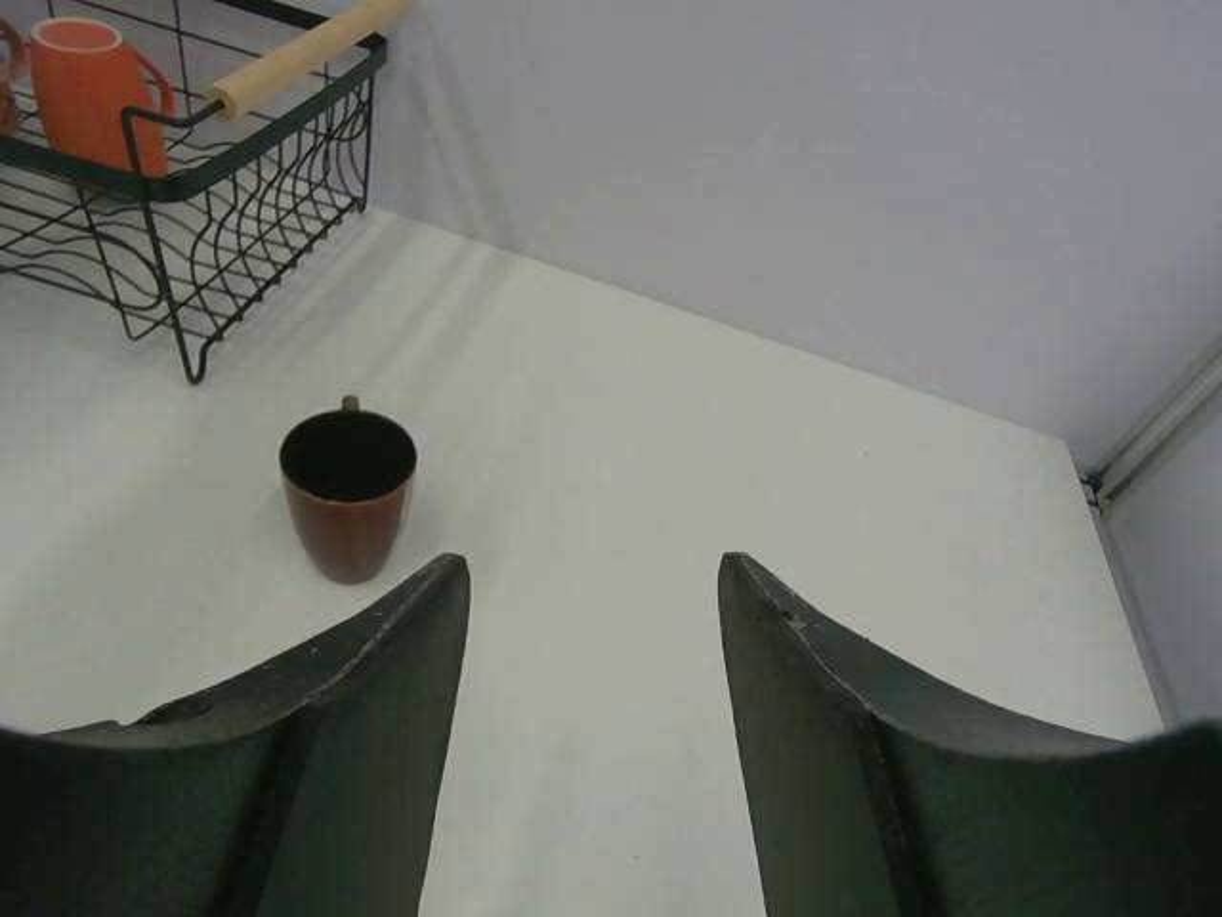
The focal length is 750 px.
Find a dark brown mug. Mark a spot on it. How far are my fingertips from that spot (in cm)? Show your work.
Where the fingertips would meet: pixel (592, 566), depth ≈ 14.9 cm
Dark brown mug: pixel (346, 459), depth ≈ 40.9 cm
Forward = object depth - fingertip depth = 40.9 - 14.9 = 26.0 cm
Right of the fingertips ≈ -14.1 cm
Down from the fingertips ≈ -2.3 cm
Distance = √(forward² + right² + down²) = √(26.0² + (-14.1)² + (-2.3)²) = 29.7 cm
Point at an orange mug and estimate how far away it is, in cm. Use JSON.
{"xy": [86, 71], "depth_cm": 54.3}
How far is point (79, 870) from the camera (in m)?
0.043
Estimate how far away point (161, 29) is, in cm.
63.9
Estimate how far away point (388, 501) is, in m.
0.368
